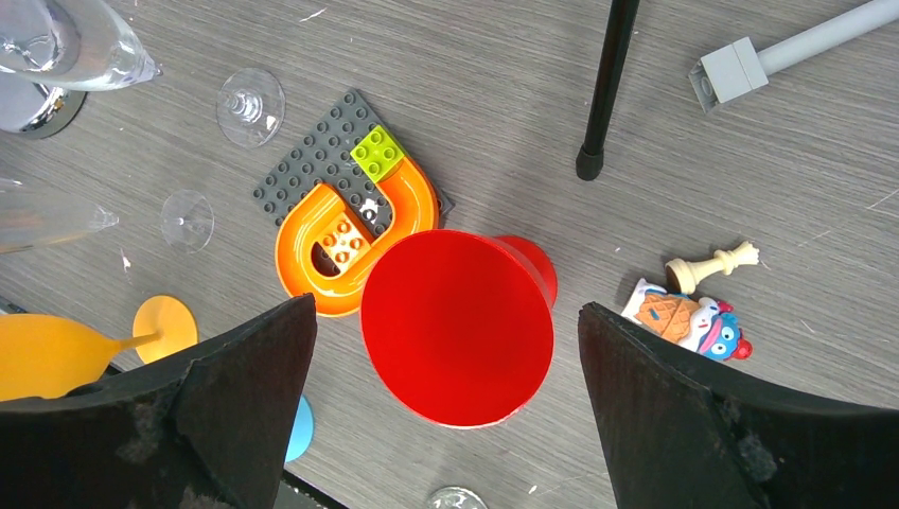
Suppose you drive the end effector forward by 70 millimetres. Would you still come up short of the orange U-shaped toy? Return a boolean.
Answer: True
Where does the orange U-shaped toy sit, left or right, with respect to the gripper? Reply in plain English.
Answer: Horizontally, the orange U-shaped toy is offset from the gripper to the left.
